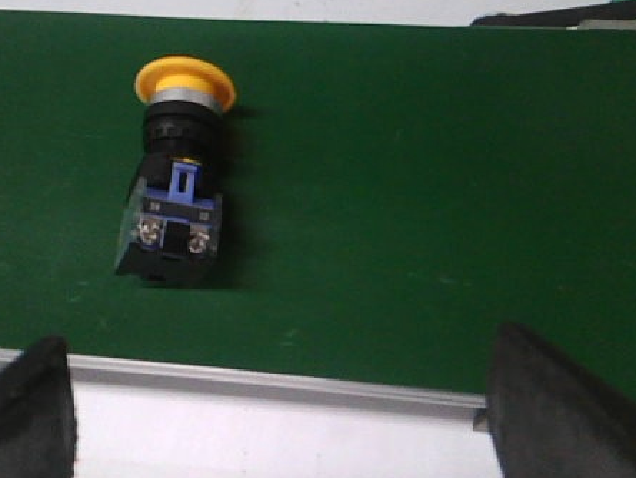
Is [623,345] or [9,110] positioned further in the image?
[9,110]

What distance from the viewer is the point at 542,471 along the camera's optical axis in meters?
0.097

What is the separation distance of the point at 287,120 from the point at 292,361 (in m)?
0.095

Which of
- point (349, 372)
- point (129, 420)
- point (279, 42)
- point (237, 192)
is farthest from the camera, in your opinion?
point (129, 420)

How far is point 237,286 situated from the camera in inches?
10.21

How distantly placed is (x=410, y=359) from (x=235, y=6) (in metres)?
0.231

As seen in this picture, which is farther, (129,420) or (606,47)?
(129,420)

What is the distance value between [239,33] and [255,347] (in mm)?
133

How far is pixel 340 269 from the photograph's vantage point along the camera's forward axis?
0.260 metres

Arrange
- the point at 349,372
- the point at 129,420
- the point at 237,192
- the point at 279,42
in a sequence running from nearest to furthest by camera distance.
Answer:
the point at 349,372, the point at 237,192, the point at 279,42, the point at 129,420

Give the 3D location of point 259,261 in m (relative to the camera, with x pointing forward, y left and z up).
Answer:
(0.262, 0.022, -0.008)

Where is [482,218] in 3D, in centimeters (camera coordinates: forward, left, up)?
(26.5, -6.1, 0.8)

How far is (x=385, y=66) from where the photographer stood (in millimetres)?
287

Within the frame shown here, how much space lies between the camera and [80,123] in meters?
0.283

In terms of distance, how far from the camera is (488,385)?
4.54 inches

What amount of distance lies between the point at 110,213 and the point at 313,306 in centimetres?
8.7

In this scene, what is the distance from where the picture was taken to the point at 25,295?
0.261m

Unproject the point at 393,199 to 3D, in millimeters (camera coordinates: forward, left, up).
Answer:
(268, -29, 15)

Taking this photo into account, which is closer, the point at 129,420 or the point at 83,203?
the point at 83,203

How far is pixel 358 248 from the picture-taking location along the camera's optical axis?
263mm

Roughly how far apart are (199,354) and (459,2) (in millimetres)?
240

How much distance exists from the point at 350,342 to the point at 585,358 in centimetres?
7.8

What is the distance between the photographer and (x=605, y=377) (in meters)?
0.245
